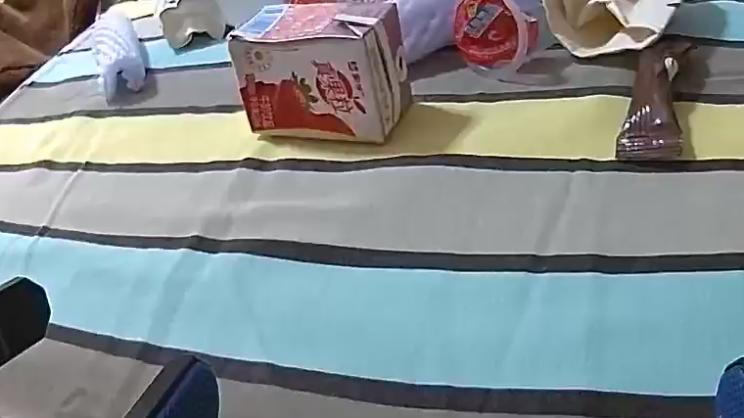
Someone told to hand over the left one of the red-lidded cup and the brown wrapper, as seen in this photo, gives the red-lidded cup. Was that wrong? no
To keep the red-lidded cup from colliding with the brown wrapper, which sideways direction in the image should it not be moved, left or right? right
